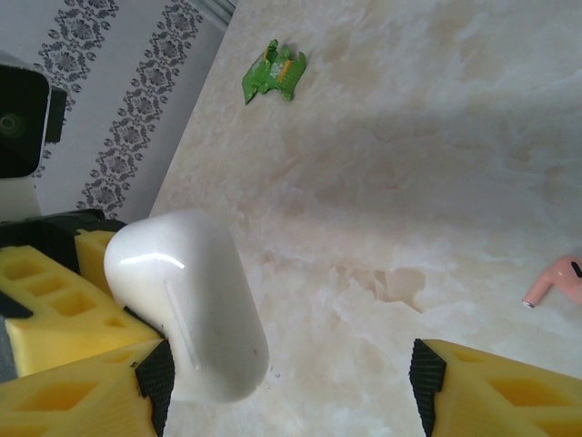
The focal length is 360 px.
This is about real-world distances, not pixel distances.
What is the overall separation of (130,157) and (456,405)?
69.3 cm

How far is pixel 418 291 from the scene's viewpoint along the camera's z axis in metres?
0.232

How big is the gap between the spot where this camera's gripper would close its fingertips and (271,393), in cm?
22.4

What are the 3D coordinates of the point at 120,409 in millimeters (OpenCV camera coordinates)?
(-32, 35, 67)

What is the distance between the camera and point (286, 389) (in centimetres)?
28.2

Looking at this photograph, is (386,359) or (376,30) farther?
(376,30)

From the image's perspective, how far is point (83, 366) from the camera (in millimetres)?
74

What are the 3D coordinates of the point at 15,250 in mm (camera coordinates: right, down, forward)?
(-92, 10, 118)

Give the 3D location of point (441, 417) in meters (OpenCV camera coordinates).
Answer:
(0.033, 0.042, 0.077)

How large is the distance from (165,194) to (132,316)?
1.777 feet

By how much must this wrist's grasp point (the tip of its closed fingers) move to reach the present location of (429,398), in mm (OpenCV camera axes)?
(32, 6, -11)

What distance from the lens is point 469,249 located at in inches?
8.56

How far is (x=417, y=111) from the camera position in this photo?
281mm

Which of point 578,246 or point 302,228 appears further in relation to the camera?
point 302,228

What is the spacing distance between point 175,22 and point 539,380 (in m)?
0.778

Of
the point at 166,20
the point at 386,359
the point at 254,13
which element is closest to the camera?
the point at 386,359

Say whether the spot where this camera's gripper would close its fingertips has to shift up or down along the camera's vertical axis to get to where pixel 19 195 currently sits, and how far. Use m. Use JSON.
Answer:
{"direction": "up", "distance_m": 0.046}

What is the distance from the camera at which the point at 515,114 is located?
0.225m

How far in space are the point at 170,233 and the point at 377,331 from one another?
0.188m

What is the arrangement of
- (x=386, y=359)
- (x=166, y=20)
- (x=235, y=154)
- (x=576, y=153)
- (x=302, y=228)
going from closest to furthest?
1. (x=576, y=153)
2. (x=386, y=359)
3. (x=302, y=228)
4. (x=235, y=154)
5. (x=166, y=20)

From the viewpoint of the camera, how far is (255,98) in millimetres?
490

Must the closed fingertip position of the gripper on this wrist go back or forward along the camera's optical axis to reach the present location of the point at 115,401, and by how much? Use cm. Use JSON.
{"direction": "back", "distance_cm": 2.8}

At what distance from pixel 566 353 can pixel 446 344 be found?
13.1cm

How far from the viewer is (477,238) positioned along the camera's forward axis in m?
0.216

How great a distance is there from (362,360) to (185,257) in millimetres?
190

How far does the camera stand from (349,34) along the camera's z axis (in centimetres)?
38.3
